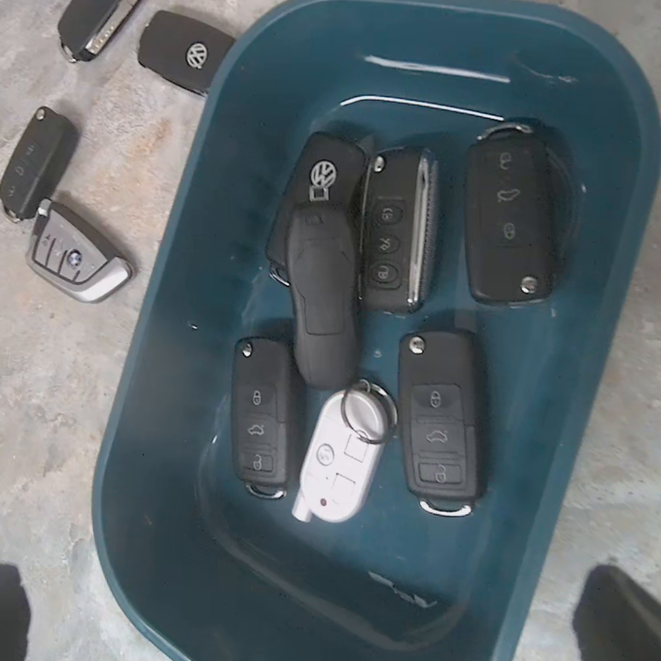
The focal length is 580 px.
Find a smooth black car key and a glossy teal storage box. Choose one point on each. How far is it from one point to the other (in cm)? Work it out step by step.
Smooth black car key: at (264, 374), depth ~ 26.7 cm
Glossy teal storage box: at (350, 630), depth ~ 24.7 cm
Gap across the image ~ 10.6 cm
Depth gap = 26.7 - 24.7 = 2.0 cm
Total distance = sqrt(gap across the image**2 + depth gap**2) = sqrt(10.6**2 + 2.0**2) = 10.8 cm
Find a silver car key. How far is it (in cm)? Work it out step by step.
Pixel: (76, 263)
Edge pixels: (56, 287), (93, 228)
Apparent size = sqrt((93 - 56)**2 + (287 - 228)**2) = 70 px
Physical size ~ 3.9 cm
Distance = focal length * physical size / apparent size = 580 * 3.9 / 70 = 32.3 cm
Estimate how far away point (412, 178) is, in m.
0.246
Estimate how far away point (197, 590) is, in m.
0.247
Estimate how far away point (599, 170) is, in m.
0.223
